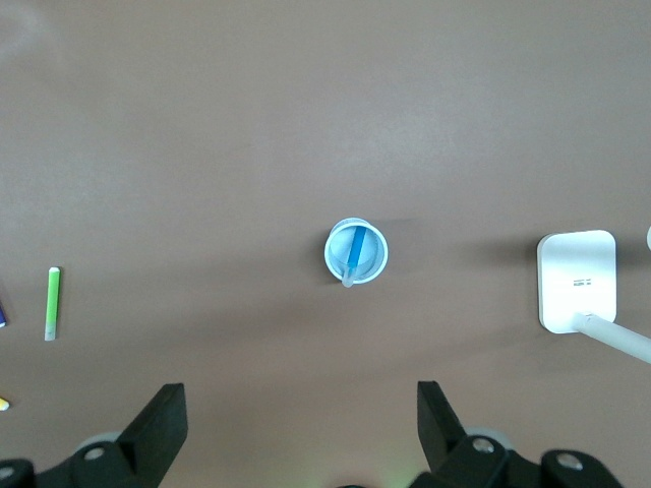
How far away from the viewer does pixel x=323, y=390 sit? 699 millimetres.
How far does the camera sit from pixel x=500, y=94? 621 millimetres.
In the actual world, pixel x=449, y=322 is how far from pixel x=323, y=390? 251 millimetres.
